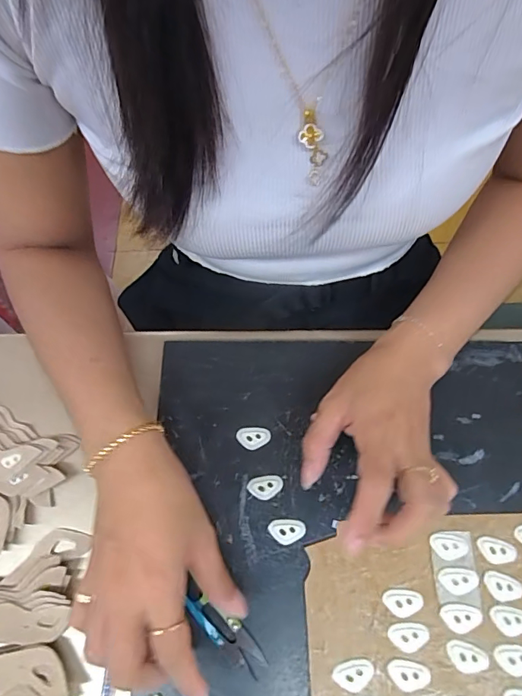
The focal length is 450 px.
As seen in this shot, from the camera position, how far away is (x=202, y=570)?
276 millimetres

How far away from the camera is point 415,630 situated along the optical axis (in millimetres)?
290

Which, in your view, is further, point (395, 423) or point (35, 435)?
point (35, 435)

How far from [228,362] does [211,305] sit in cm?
8.5

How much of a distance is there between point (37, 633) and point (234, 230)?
319 millimetres

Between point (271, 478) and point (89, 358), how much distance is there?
16.0 centimetres

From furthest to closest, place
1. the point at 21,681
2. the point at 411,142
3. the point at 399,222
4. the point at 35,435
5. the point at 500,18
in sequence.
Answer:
the point at 35,435 > the point at 21,681 > the point at 399,222 > the point at 411,142 > the point at 500,18

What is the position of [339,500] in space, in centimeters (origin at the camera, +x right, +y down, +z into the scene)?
(5.9, 11.4, 33.2)

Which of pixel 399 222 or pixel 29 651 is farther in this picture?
pixel 29 651

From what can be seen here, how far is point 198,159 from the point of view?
241mm

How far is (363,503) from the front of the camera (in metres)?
0.245

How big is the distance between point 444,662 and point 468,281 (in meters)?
0.262

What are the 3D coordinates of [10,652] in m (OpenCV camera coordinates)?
(-0.177, 0.215, 0.312)

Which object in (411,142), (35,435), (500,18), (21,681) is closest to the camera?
(500,18)

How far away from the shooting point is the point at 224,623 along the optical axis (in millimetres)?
303

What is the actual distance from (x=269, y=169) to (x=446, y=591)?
0.971ft

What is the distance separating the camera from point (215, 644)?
0.979 ft

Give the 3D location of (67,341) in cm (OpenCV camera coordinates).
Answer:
(-13.6, -0.5, 31.8)

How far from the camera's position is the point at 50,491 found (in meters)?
0.362

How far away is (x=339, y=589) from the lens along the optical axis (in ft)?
1.004

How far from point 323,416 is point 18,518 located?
0.255 metres

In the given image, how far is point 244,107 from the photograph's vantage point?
22.4cm
